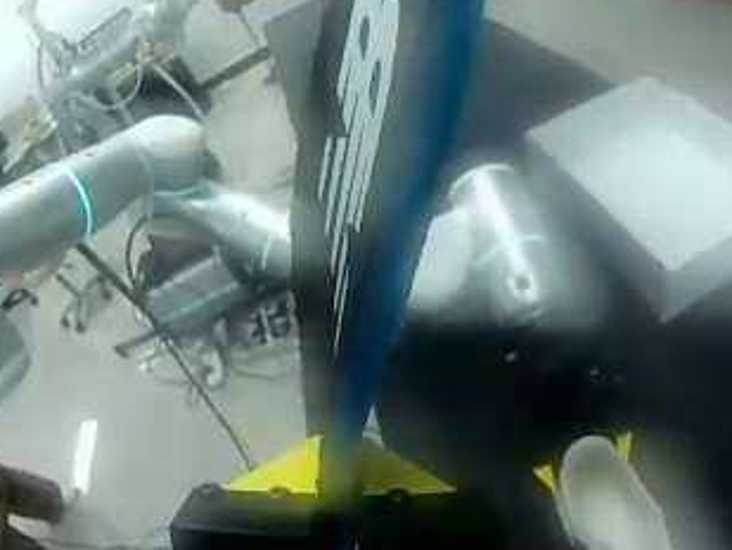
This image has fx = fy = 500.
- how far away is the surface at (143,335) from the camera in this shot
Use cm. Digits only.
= 225
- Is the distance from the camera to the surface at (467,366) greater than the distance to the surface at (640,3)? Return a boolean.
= False
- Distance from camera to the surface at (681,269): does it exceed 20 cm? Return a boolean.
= True
